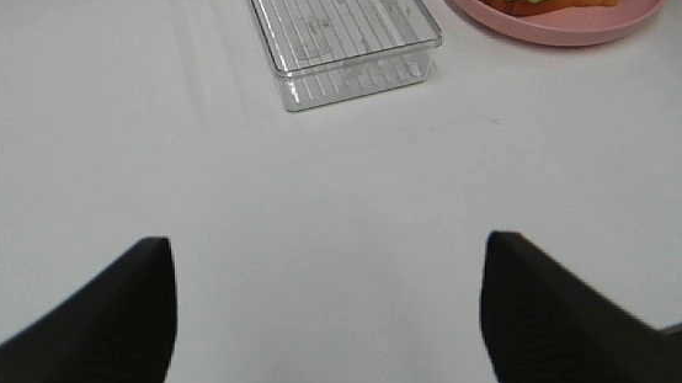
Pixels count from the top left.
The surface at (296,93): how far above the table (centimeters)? 1.8
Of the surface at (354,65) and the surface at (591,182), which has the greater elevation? surface at (354,65)
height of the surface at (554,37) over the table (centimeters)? 1.7
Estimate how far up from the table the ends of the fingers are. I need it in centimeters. 24.7
